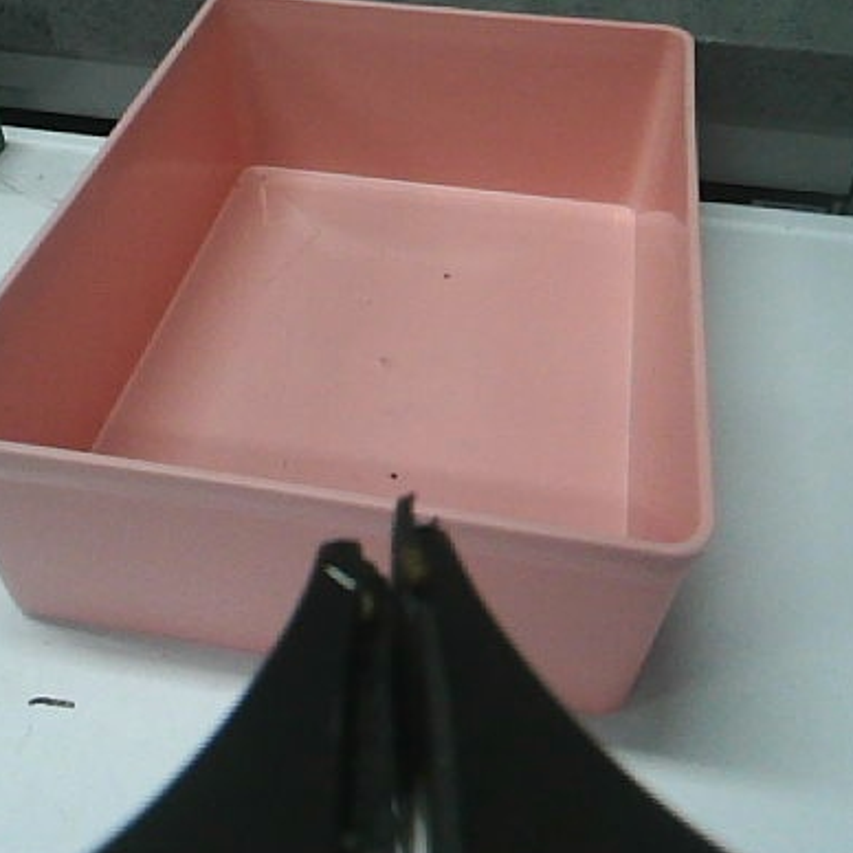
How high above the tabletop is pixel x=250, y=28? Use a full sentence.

Measured up from the tabletop, pixel x=250, y=28 is at 8.3 cm.

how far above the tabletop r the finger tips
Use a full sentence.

The tool tip's height over the tabletop is 24.2 cm.

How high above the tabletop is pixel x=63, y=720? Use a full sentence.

Relative to the tabletop, the height of pixel x=63, y=720 is 0.0 cm.

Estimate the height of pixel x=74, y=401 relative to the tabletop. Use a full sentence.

Relative to the tabletop, the height of pixel x=74, y=401 is 3.2 cm.

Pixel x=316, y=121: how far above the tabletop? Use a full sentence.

Relative to the tabletop, the height of pixel x=316, y=121 is 3.4 cm.

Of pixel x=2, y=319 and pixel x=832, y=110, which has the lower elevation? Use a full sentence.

Of pixel x=2, y=319 and pixel x=832, y=110, pixel x=832, y=110 is lower.

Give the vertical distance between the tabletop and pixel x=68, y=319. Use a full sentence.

Pixel x=68, y=319 is 6.4 cm above the tabletop.

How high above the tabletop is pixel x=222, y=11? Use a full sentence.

Pixel x=222, y=11 is 9.3 cm above the tabletop.

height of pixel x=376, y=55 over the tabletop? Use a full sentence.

Measured up from the tabletop, pixel x=376, y=55 is at 7.5 cm.

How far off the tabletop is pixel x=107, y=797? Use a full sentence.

Pixel x=107, y=797 is 0.0 cm above the tabletop.

